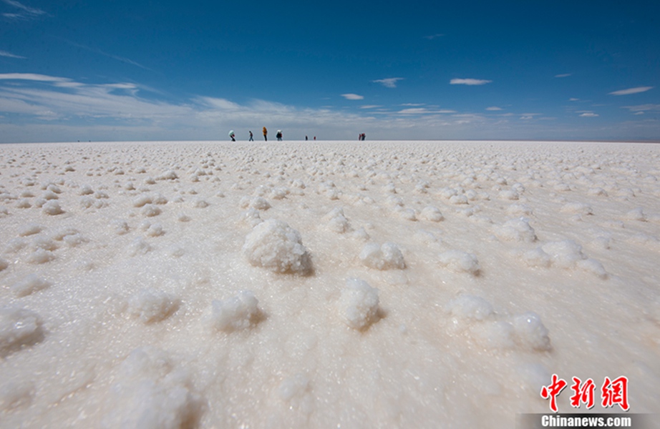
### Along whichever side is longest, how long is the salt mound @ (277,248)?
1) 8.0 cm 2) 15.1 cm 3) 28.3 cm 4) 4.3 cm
1

